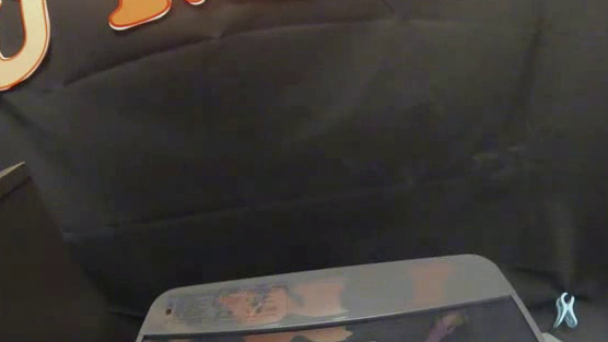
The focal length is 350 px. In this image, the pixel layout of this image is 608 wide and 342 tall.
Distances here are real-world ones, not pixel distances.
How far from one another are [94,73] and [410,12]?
24.12 inches

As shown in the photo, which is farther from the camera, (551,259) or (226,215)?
(551,259)

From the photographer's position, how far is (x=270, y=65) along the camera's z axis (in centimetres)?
61.9

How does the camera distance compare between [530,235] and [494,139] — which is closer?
[494,139]

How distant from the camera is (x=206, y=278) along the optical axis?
80.9cm

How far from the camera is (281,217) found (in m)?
0.75

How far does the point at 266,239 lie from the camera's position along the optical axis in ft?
2.53

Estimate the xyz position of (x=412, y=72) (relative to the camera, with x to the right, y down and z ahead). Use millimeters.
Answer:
(202, -226, 635)

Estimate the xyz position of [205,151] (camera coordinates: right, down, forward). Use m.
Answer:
(-0.194, -0.050, 0.679)

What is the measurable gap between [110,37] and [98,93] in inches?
5.27

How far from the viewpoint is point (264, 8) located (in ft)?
1.87

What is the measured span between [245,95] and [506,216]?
27.60 inches

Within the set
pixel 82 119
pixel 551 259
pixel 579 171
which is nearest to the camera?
pixel 82 119

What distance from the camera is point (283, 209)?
0.74m

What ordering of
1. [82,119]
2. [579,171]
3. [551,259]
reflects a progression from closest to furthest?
1. [82,119]
2. [579,171]
3. [551,259]

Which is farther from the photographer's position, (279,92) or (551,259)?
(551,259)

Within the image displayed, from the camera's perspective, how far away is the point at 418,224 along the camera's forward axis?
782 mm

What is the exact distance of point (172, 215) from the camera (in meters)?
0.73

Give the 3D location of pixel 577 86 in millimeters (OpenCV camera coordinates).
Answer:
(648, -287, 641)

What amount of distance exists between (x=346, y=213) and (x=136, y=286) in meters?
0.59

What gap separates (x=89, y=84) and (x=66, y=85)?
6.1 centimetres

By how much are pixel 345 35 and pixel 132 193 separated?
56.3 centimetres

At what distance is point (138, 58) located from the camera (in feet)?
1.93
